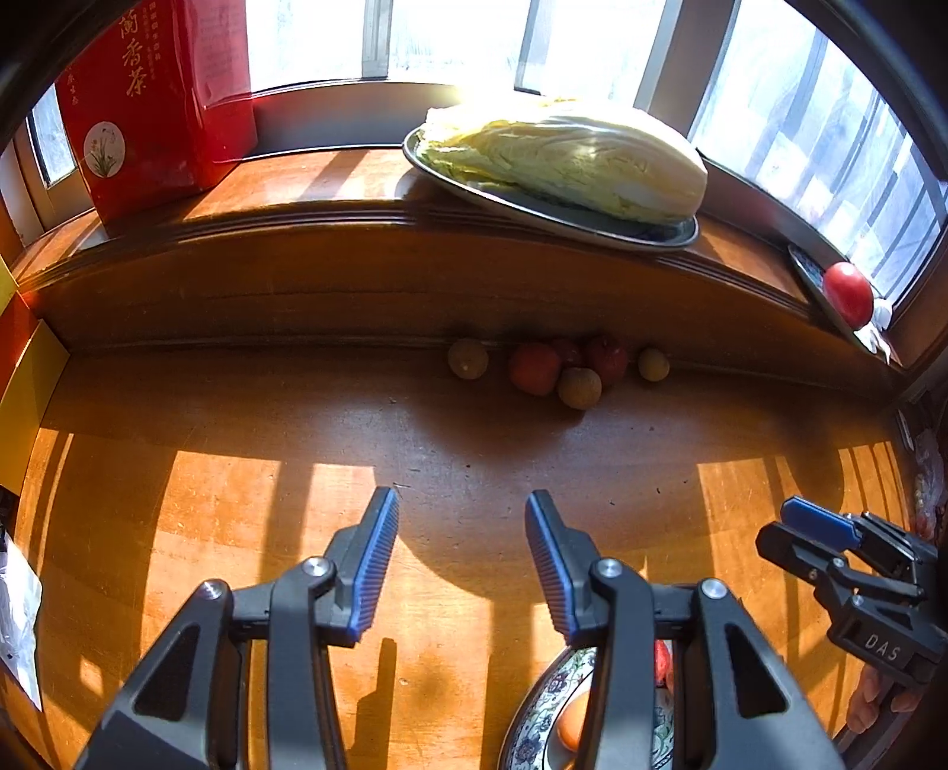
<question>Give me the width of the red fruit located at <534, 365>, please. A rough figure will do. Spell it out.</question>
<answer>Three centimetres</answer>
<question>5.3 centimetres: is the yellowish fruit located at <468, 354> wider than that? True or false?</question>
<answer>False</answer>
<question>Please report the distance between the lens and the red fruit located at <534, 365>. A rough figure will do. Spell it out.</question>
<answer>Twenty-one centimetres</answer>
